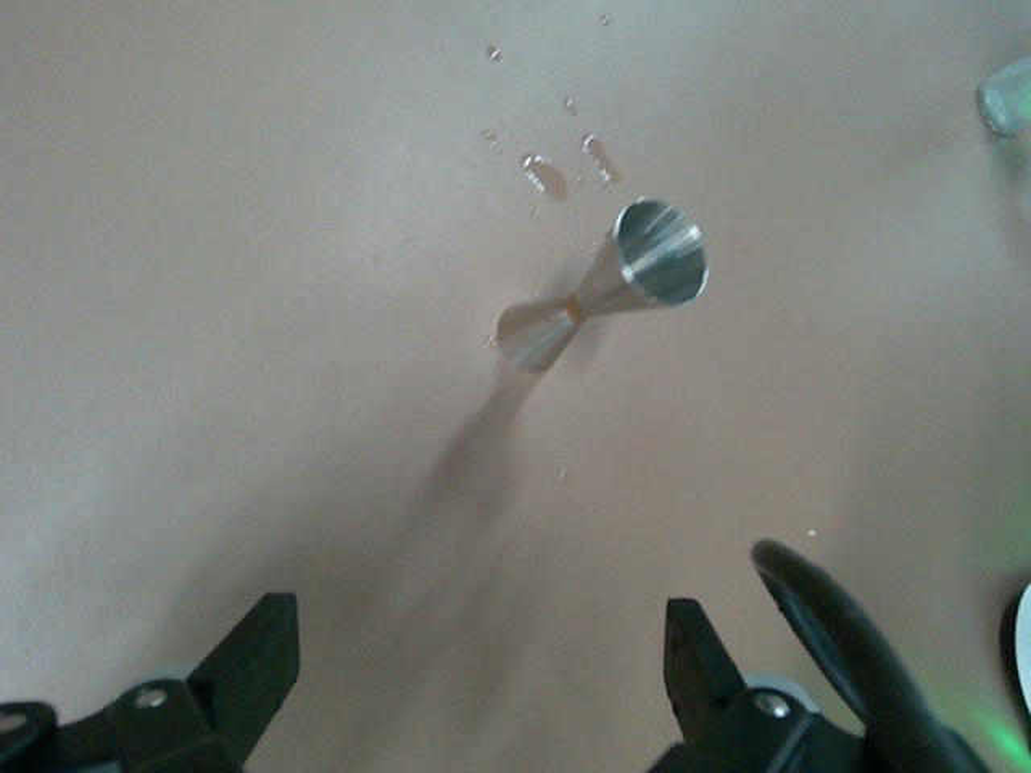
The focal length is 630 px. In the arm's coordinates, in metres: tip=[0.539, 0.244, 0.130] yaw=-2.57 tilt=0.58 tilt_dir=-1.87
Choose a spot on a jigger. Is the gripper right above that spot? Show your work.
Jigger: pixel (650, 261)
Spot straight below the gripper: (364, 605)
Gap right in the image ≈ 0.098 m
Gap up in the image ≈ 0.147 m
Image right, in the arm's axes = (cos(yaw), sin(yaw)) = (cos(-2.57), sin(-2.57)) = (-0.841, -0.541)
Image up, in the arm's axes = (-sin(yaw), cos(yaw)) = (0.541, -0.841)
Move = gap right · image right + gap up · image up = 0.098 · (-0.841, -0.541) + 0.147 · (0.541, -0.841) = (-0.003, -0.177) m
New position = tip + move = (0.539, 0.244) + (-0.003, -0.177) = (0.536, 0.067) m
Length of the move = √((-0.003)² + (-0.177)²) = 0.177 m
Lined up (within 0.02 m)? 0.177 ≥ 0.02, so no
